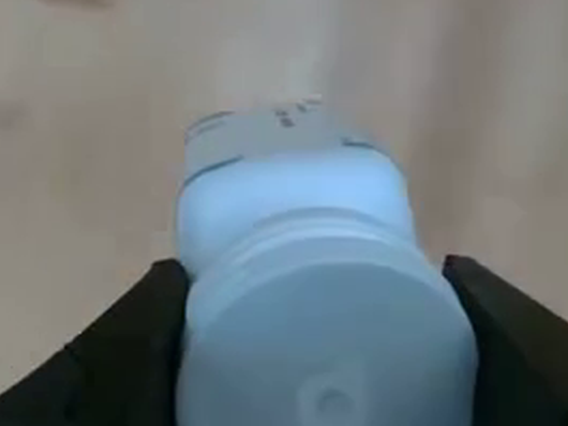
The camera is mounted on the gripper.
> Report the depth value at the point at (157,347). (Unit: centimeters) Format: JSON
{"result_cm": 7.8}
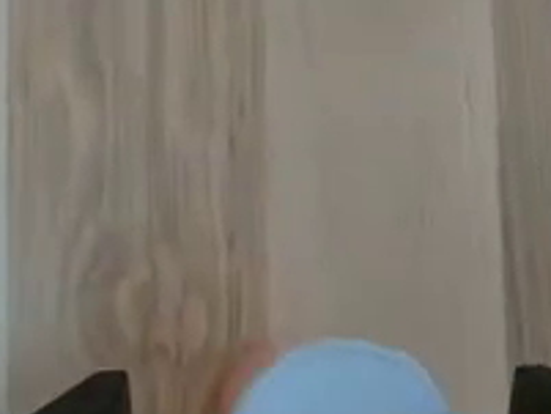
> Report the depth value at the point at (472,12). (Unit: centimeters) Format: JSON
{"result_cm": 17.3}
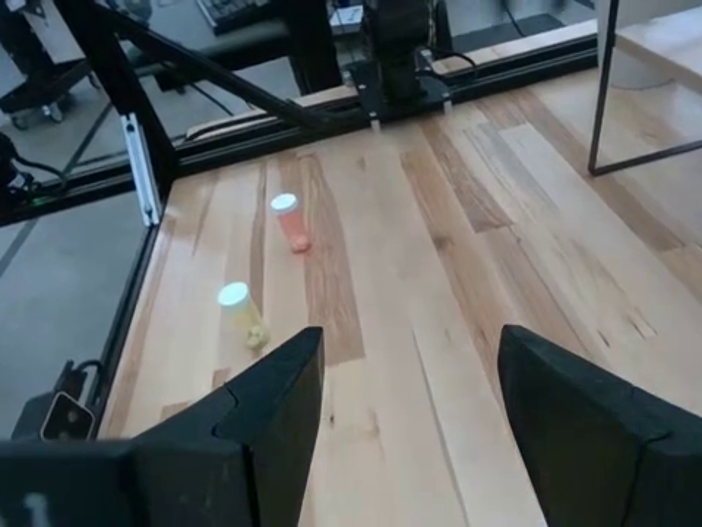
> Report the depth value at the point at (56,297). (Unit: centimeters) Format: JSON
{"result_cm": 59.7}
